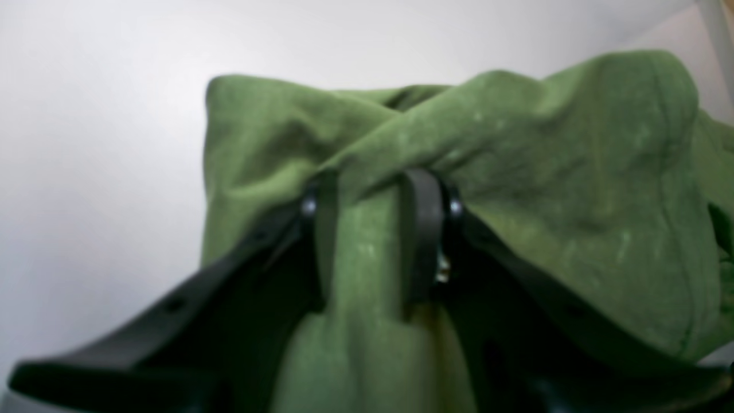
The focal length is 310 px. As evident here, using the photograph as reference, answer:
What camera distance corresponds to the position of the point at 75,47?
102 millimetres

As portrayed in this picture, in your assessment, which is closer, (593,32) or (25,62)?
(25,62)

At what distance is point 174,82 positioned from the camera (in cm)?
11.1

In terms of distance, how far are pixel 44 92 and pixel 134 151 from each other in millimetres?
32

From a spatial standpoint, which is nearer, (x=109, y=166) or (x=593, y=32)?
(x=109, y=166)

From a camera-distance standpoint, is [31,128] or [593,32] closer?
[31,128]

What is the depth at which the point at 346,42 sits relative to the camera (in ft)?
0.442

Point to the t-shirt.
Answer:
(573, 171)

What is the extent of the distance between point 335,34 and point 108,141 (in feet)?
0.309

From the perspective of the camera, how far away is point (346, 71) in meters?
0.134

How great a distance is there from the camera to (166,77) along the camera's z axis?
0.362 ft

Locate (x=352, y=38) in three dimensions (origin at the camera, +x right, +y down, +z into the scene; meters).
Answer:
(-0.009, -0.075, 0.136)

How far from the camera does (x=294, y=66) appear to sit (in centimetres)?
12.7

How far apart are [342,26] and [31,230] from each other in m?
0.132

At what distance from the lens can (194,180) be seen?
0.360 ft

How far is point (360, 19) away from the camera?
138 mm

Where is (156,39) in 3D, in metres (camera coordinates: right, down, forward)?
(-0.078, -0.061, 0.111)

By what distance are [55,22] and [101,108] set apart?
3.3cm
